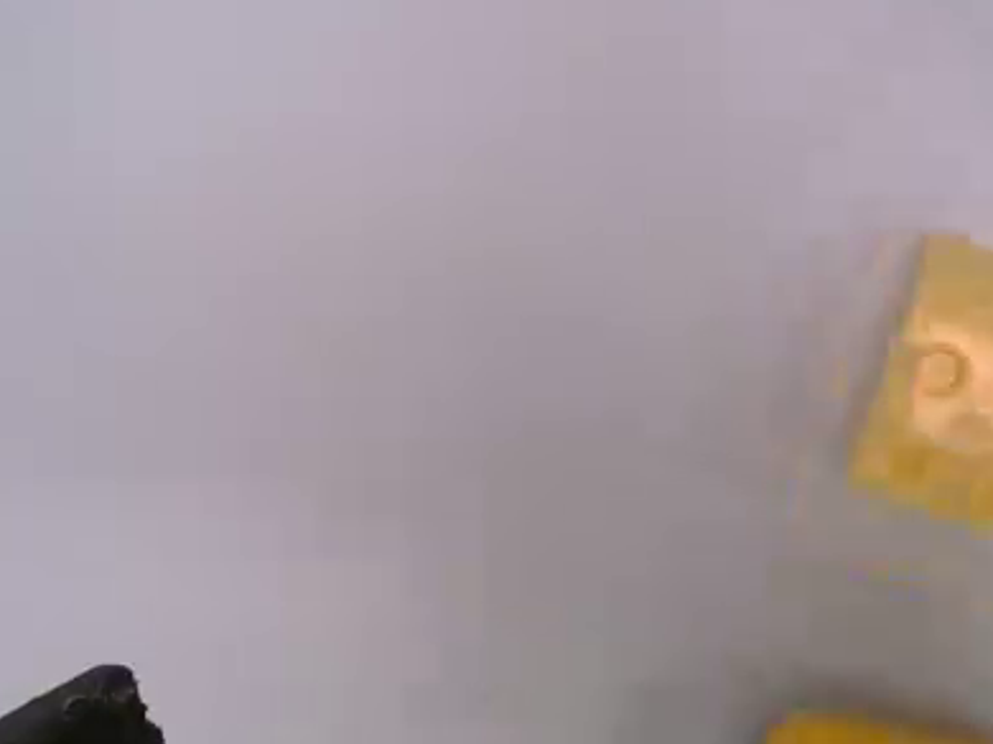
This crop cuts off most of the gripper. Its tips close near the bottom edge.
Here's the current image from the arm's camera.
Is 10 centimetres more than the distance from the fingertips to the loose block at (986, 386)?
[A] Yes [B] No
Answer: [A]
